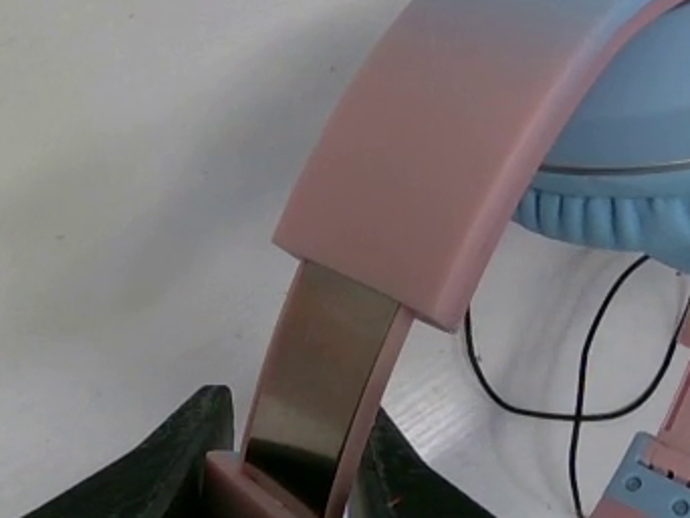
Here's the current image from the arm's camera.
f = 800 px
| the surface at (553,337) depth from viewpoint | 0.36 m |
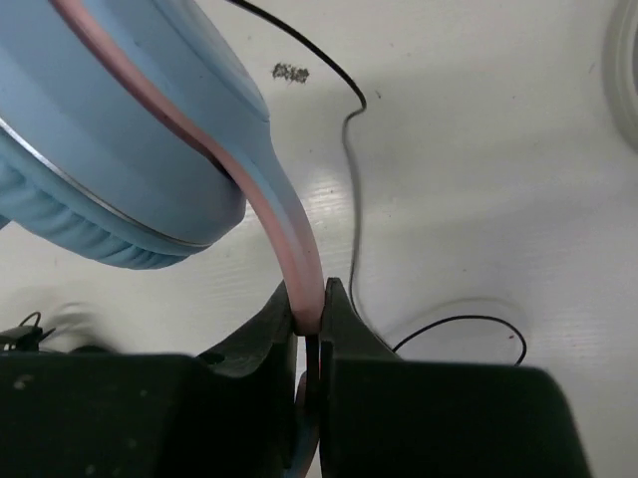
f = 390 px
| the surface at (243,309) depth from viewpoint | 0.33 m |
